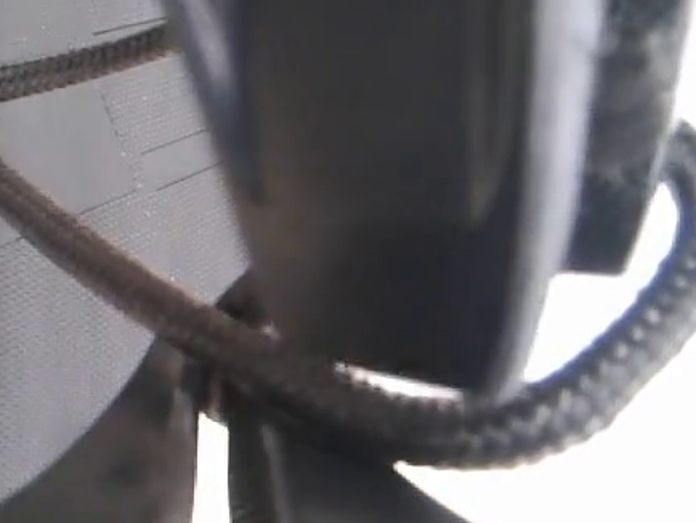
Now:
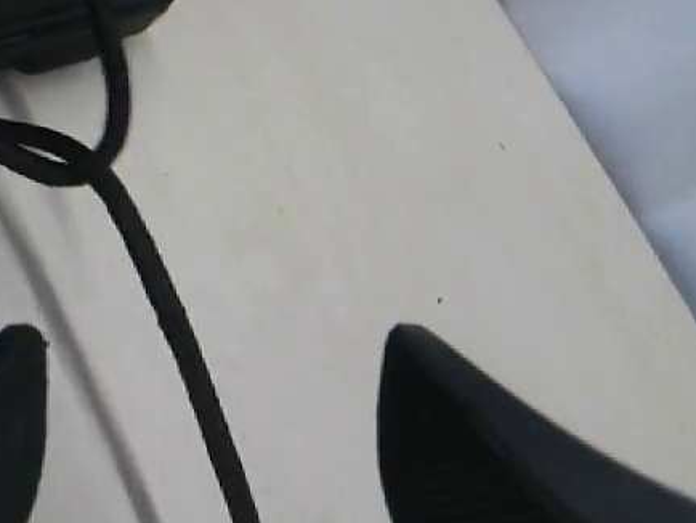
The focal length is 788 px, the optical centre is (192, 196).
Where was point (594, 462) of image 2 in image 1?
on the gripper
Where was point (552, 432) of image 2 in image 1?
on the gripper
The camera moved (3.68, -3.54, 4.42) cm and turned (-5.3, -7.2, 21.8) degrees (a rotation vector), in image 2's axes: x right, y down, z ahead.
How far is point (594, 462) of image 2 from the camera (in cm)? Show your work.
In image 1: it moves with the camera, so can't triangulate
Estimated depth ≈ 7.9 cm
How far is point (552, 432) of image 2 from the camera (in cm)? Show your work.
In image 1: it moves with the camera, so can't triangulate
Estimated depth ≈ 8.6 cm
